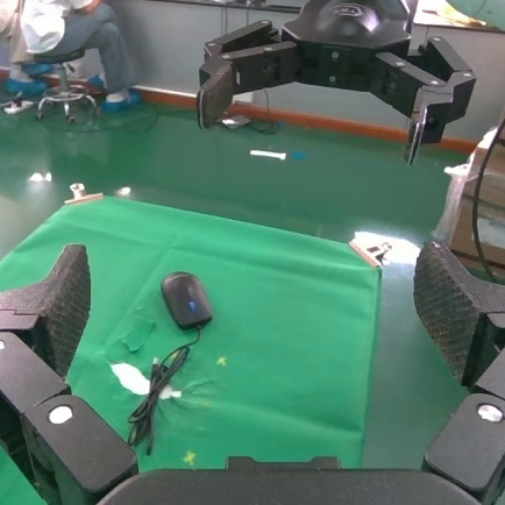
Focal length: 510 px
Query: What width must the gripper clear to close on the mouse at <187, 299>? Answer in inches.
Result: 2.3
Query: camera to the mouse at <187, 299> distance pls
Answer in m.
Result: 0.698
